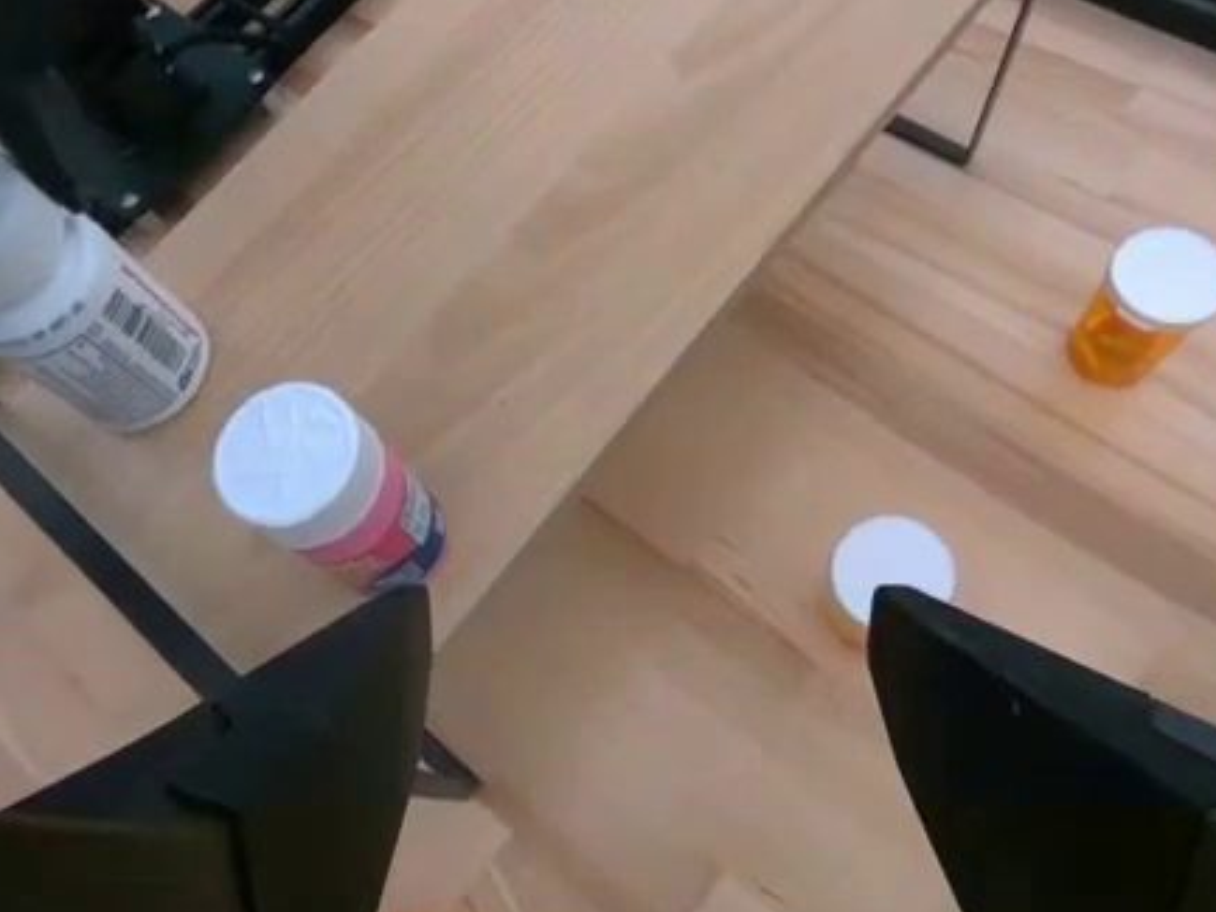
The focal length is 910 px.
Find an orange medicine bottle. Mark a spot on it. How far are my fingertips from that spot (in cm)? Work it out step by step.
Where the fingertips would meet: pixel (662, 620), depth ≈ 10.9 cm
Orange medicine bottle: pixel (1172, 279), depth ≈ 36.5 cm
Ahead = object depth - fingertip depth = 36.5 - 10.9 = 25.6 cm
Right of the fingertips ≈ 23.2 cm
Down from the fingertips ≈ -9.4 cm
Total distance = √(ahead² + right² + down²) = √(25.6² + 23.2² + (-9.4)²) = 35.8 cm
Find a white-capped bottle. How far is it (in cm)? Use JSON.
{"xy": [60, 304], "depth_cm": 25.8}
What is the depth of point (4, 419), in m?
0.34
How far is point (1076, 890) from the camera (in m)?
0.07
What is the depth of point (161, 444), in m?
0.32
